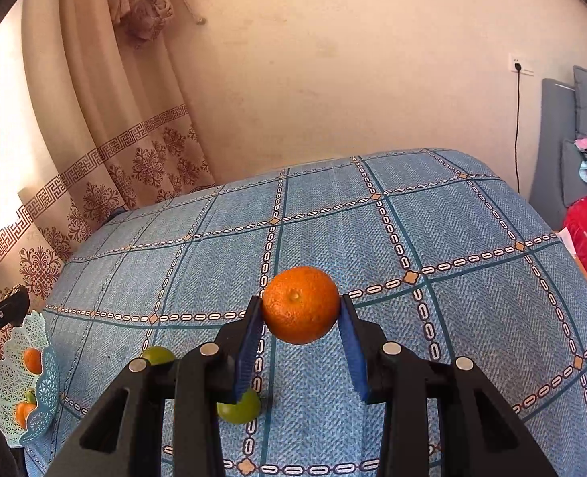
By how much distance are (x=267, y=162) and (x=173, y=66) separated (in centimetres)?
61.8

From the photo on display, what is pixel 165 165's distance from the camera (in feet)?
2.836

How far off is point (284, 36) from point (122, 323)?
3.209 ft

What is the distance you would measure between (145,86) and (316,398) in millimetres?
1085

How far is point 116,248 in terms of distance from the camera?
34.7 centimetres

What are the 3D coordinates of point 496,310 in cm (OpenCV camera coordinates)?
(15.0, 5.4, 13.1)

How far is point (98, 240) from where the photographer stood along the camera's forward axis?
0.411 meters

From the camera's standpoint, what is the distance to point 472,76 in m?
0.644

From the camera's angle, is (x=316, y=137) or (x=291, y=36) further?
(x=316, y=137)

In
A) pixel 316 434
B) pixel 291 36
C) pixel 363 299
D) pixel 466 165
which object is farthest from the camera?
pixel 291 36

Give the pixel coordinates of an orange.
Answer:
(301, 310)

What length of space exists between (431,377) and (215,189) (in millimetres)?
441

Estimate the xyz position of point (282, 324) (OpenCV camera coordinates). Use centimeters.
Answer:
(-0.5, 3.8, 10.5)

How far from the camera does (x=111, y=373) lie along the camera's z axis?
17.3 centimetres

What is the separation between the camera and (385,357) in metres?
0.070

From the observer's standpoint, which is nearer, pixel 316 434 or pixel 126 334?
pixel 316 434

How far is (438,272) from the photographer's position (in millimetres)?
174

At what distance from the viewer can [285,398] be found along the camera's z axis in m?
0.141

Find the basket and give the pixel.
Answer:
[26,379]
